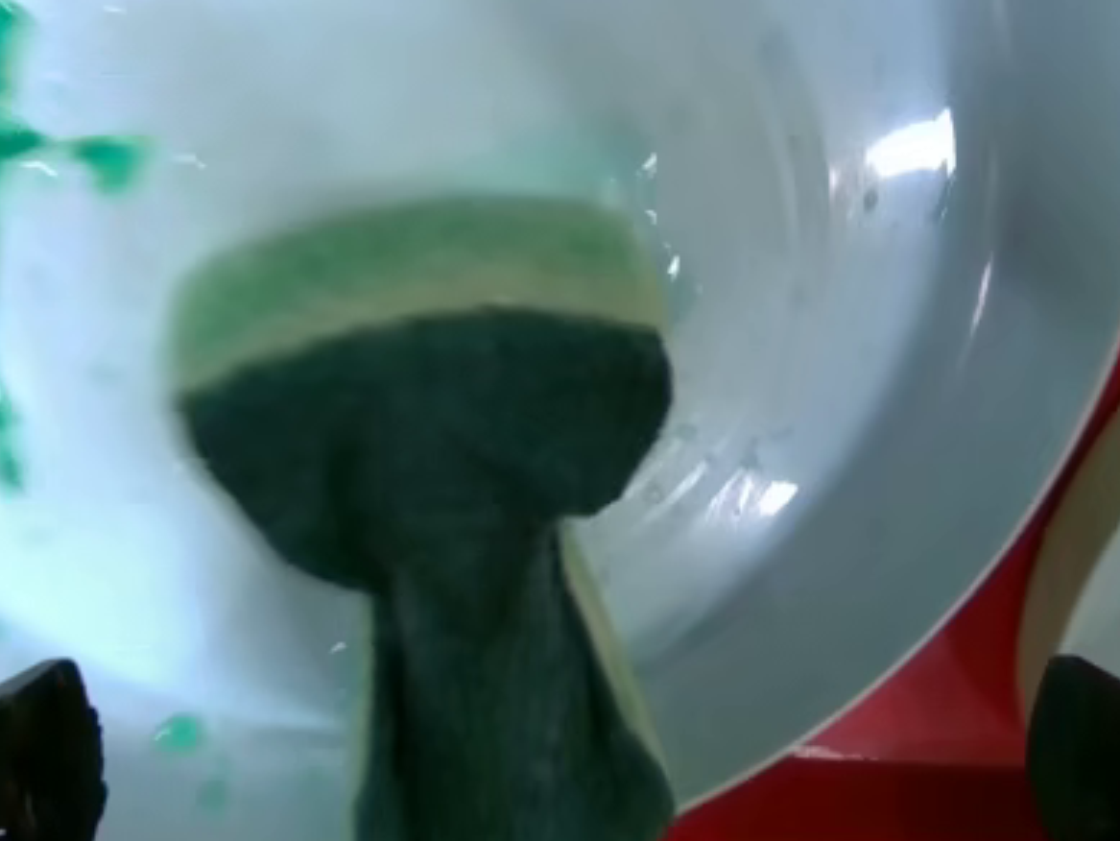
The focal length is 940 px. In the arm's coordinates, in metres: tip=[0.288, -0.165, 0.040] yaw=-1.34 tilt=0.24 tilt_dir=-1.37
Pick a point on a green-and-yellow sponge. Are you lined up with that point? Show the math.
Green-and-yellow sponge: at (450, 522)
Going straight down, the gripper lands at: (522, 599)
Offset right in the image ≈ -0.008 m
Offset up in the image ≈ 0.012 m
Image right, in the arm's axes = (cos(yaw), sin(yaw)) = (cos(-1.34), sin(-1.34)) = (0.229, -0.973)
Image up, in the arm's axes = (-sin(yaw), cos(yaw)) = (0.973, 0.229)
Move = offset right · image right + offset up · image up = -0.008 · (0.229, -0.973) + 0.012 · (0.973, 0.229) = (0.010, 0.011) m
New position = tip + move = (0.288, -0.165) + (0.010, 0.011) = (0.298, -0.154) m
Distance to move = √(0.010² + 0.011²) = 0.015 m
Lined up (within 0.02 m)? 0.015 < 0.02, so yes
